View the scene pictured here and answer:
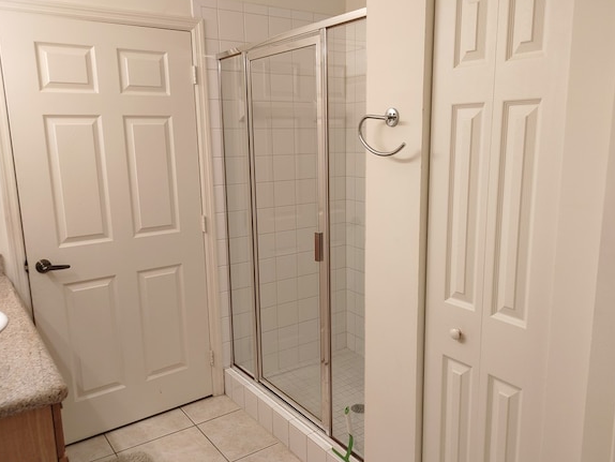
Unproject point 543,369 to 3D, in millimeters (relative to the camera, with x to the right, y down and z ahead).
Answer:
(582, 340, 1228)

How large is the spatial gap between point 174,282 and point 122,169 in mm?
622

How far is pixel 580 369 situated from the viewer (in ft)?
3.76

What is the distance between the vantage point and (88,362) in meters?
2.39

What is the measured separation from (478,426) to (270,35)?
210 centimetres

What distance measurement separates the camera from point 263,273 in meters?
2.63

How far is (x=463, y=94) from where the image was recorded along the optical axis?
131 centimetres

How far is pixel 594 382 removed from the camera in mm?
1096

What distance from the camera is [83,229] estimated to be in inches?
89.7

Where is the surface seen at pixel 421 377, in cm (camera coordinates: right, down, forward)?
(35, 45, 155)

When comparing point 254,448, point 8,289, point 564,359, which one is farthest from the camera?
point 254,448

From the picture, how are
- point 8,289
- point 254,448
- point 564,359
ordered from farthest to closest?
point 254,448 → point 8,289 → point 564,359

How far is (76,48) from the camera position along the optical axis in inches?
84.5

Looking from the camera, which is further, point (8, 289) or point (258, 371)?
point (258, 371)

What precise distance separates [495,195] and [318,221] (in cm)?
98

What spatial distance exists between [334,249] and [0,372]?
1313 millimetres

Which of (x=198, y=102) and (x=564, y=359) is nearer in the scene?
(x=564, y=359)

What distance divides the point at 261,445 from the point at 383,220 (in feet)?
4.56

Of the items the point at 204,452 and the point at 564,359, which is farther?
the point at 204,452

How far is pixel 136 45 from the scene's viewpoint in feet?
7.46

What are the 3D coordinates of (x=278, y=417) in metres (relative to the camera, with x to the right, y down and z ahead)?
(-0.14, 0.88, 2.37)

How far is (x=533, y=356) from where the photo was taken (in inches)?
49.1

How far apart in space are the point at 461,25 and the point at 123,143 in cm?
161
